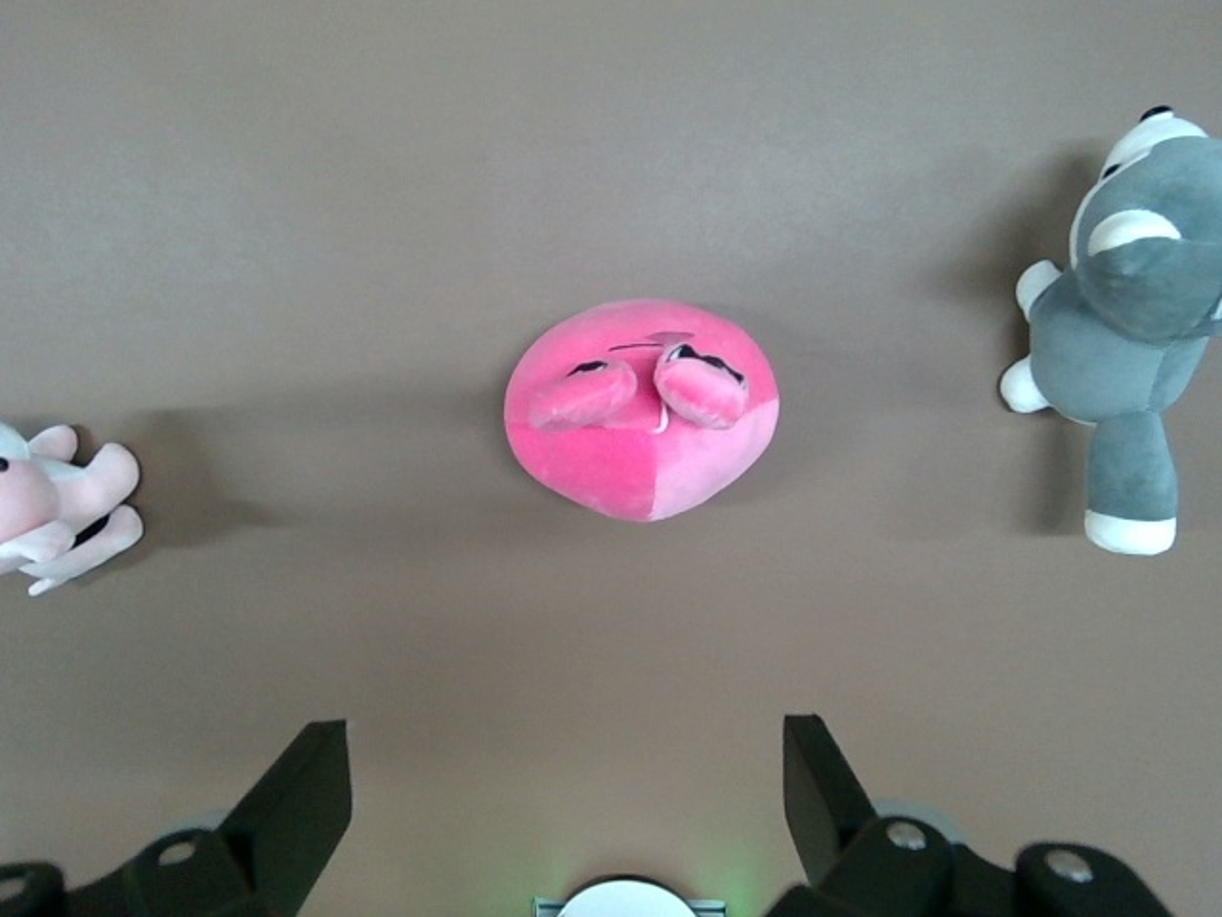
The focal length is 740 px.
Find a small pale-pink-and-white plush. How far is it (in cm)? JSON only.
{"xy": [58, 507], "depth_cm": 54.4}
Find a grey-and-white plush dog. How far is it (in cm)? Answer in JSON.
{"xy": [1127, 304], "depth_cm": 42.9}
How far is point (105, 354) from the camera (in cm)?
60.0
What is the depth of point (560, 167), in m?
0.548
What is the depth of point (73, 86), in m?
0.553
